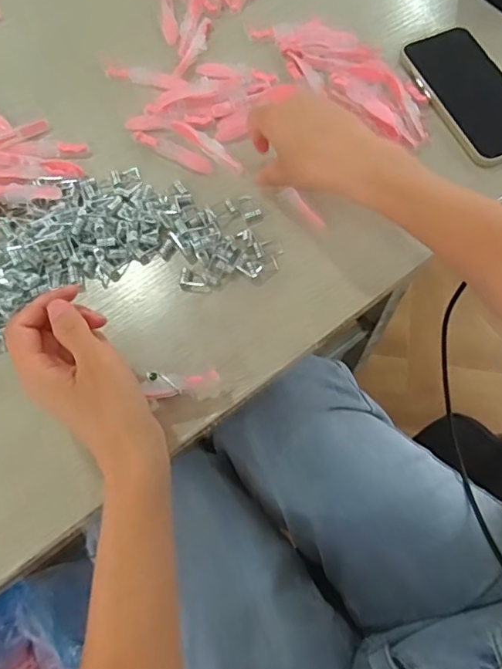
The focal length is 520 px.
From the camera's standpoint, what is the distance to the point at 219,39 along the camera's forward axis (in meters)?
0.478

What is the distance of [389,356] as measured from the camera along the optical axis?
1.110 meters

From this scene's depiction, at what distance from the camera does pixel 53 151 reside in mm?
440

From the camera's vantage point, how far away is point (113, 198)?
419 mm

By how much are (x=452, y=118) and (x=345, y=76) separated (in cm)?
10.1

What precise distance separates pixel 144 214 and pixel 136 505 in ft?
0.710

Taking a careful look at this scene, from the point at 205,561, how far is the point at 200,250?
9.02 inches

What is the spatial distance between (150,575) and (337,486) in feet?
0.544

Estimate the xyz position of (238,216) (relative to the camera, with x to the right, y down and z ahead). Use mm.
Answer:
(-10, -96, 414)

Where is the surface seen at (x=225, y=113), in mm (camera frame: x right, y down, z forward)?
(-22, -196, 445)

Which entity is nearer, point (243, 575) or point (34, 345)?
point (34, 345)

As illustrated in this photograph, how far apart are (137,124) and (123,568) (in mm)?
343

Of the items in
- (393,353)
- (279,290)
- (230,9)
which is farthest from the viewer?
(393,353)

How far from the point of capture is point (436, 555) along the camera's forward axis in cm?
44.4

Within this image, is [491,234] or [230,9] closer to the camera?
[491,234]

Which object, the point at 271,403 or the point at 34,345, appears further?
the point at 271,403

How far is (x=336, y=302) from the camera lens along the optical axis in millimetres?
392

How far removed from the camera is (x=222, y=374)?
37.6 cm

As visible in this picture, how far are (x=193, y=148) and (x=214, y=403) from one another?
21.5 centimetres

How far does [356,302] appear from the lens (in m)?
0.390

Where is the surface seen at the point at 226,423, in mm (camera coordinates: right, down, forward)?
(-18, 68, 426)

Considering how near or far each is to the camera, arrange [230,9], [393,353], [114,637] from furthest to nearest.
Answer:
[393,353]
[230,9]
[114,637]

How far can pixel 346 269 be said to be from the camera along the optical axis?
396 mm
